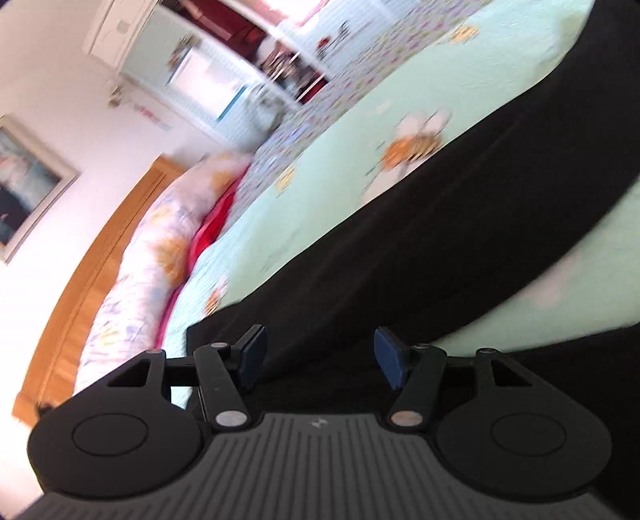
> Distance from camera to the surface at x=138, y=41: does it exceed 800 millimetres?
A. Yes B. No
A
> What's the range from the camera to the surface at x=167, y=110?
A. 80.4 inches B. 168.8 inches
A
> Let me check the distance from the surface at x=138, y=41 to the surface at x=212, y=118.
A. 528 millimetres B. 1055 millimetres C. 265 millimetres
B
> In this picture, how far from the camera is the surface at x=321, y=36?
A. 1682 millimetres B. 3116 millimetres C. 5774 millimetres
A
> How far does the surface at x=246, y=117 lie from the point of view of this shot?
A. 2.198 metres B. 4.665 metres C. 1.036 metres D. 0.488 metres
A
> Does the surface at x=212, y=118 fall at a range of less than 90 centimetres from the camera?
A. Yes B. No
B
